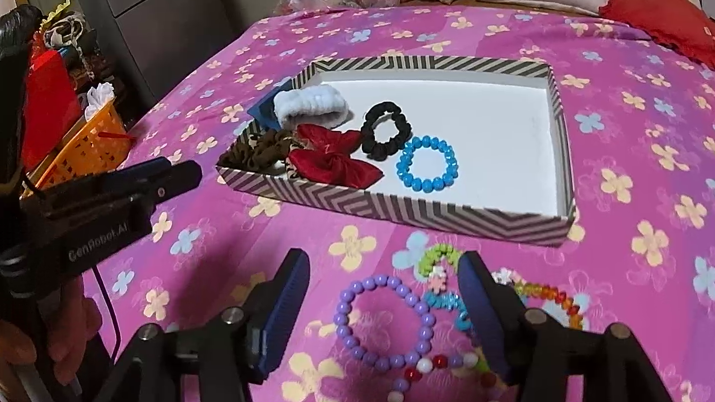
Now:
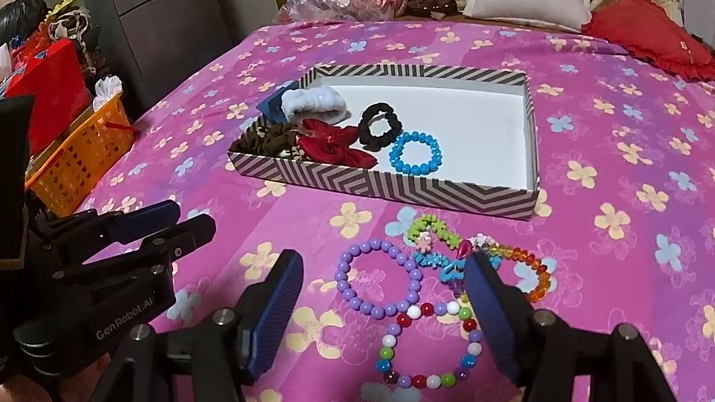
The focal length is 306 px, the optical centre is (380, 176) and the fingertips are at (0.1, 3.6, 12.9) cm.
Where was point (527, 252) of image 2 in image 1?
[558, 290]
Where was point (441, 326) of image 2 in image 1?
[455, 380]
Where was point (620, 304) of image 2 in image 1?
[655, 345]
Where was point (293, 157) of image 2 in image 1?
[286, 172]
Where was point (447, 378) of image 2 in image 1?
out of view
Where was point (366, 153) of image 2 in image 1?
[370, 164]
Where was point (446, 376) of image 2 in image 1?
out of view
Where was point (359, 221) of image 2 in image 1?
[362, 249]
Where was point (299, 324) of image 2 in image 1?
[296, 372]
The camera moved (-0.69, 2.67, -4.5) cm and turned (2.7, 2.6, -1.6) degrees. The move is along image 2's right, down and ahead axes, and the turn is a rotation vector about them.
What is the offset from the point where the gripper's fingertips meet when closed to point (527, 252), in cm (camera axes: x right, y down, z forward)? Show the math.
Match in image 1: (558, 290)
Lens distortion: too large to triangulate
Depth ≈ 21.3 cm
Right of the camera ≈ 11.5 cm
Down from the camera ≈ 5.9 cm
From the fingertips = (right, down, depth) - fingertips = (11.5, 5.9, 21.3) - (0.1, 3.6, 12.9) = (11.4, 2.3, 8.4) cm
Would closing now pinch that exact spot? no
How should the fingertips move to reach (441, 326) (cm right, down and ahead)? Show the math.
Match in image 1: (455, 380)
Lens distortion: too large to triangulate
Depth ≈ 19.0 cm
Right of the camera ≈ 4.2 cm
Down from the camera ≈ 10.3 cm
From the fingertips = (right, down, depth) - fingertips = (4.2, 10.3, 19.0) - (0.1, 3.6, 12.9) = (4.1, 6.7, 6.1) cm
Would closing now pinch that exact spot? no
